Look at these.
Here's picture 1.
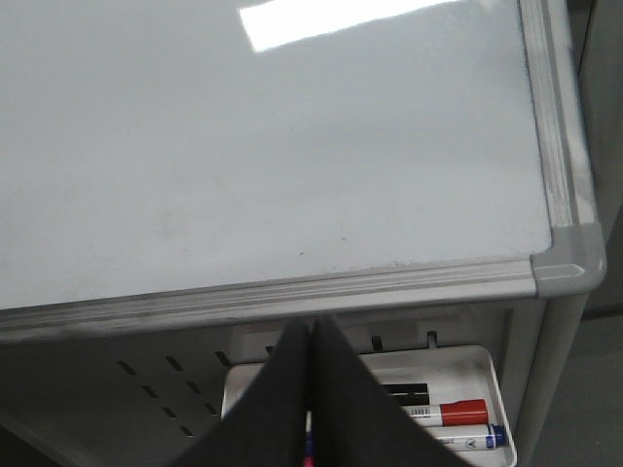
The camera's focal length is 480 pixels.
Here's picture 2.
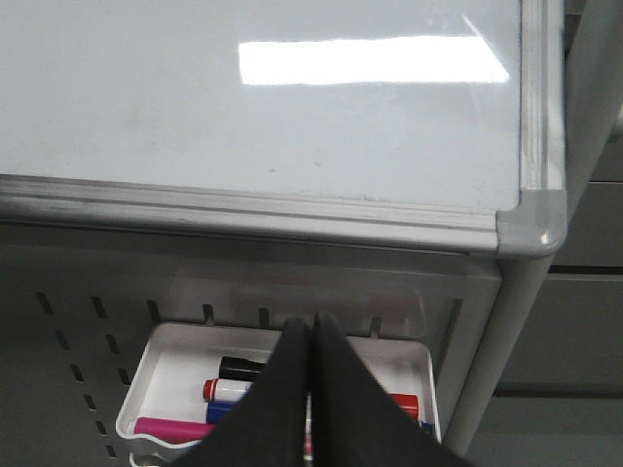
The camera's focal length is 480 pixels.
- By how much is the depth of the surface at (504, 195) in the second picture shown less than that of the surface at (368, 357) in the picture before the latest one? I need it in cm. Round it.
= 15
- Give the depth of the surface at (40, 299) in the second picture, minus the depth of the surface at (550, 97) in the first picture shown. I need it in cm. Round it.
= 13
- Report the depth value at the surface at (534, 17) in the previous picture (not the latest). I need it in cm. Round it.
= 22
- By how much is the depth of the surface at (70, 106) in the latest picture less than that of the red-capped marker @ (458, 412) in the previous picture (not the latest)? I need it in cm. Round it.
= 10
